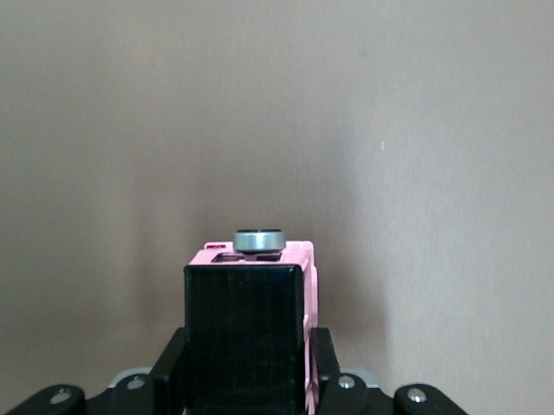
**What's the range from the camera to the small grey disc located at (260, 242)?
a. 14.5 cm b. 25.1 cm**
a

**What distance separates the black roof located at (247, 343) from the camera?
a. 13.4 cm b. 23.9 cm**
a

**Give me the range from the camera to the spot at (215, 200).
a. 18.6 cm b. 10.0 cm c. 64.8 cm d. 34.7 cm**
a

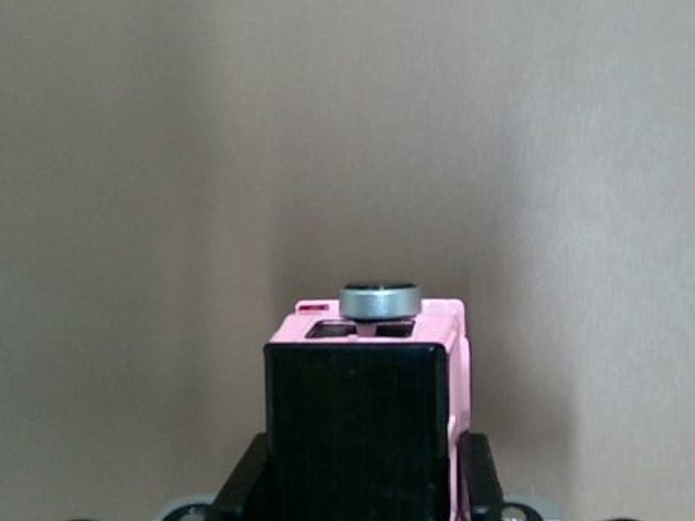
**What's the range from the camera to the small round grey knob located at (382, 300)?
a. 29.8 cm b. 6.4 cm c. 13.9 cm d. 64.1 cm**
c

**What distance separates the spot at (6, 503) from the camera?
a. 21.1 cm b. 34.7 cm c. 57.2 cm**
a

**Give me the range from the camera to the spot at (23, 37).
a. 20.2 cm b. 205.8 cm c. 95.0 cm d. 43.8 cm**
a

